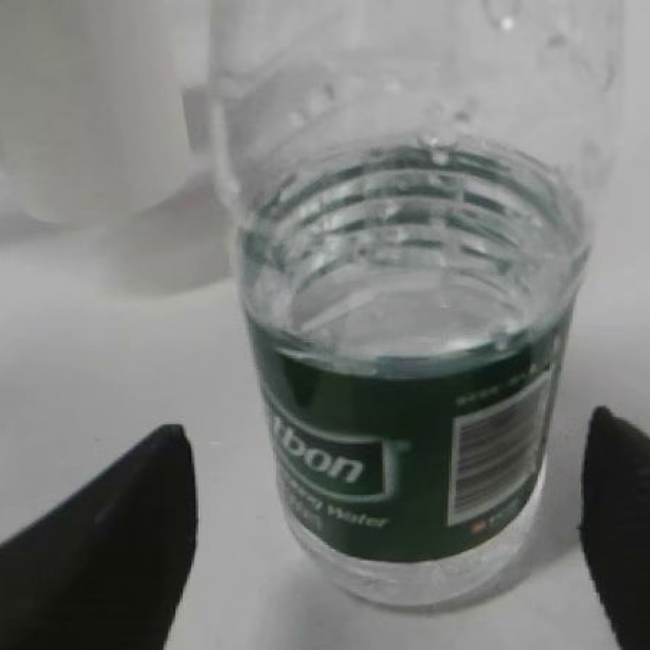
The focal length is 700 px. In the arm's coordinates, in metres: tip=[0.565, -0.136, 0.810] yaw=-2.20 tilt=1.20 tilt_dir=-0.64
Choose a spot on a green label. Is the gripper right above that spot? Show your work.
Green label: at (401, 470)
Spot straight below the gripper: (390, 466)
Error right in the image ≈ 0.002 m
Error up in the image ≈ -0.002 m
Image right, in the arm's axes = (cos(yaw), sin(yaw)) = (cos(-2.20), sin(-2.20)) = (-0.589, -0.808)
Image up, in the arm's axes = (-sin(yaw), cos(yaw)) = (0.808, -0.589)
Move = error right × image right + error up × image up = 0.002 × (-0.589, -0.808) + (-0.002) × (0.808, -0.589) = (-0.003, 0.000) m
Target = tip + move = (0.565, -0.136) + (-0.003, 0.000) = (0.562, -0.136) m
Distance to move = √((-0.003)² + 0.000²) = 0.003 m
Lined up (within 0.02 m)? 0.003 < 0.02, so yes
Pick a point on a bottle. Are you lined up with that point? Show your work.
Bottle: at (399, 394)
Spot straight below the gripper: (390, 466)
Error right in the image ≈ 0.001 m
Error up in the image ≈ 0.001 m
Image right, in the arm's axes = (cos(yaw), sin(yaw)) = (cos(-2.20), sin(-2.20)) = (-0.589, -0.808)
Image up, in the arm's axes = (-sin(yaw), cos(yaw)) = (0.808, -0.589)
Move = error right × image right + error up × image up = 0.001 × (-0.589, -0.808) + 0.001 × (0.808, -0.589) = (0.000, -0.001) m
Target = tip + move = (0.565, -0.136) + (0.000, -0.001) = (0.565, -0.137) m
Distance to move = √(0.000² + (-0.001)²) = 0.001 m
Lined up (within 0.02 m)? 0.001 < 0.02, so yes
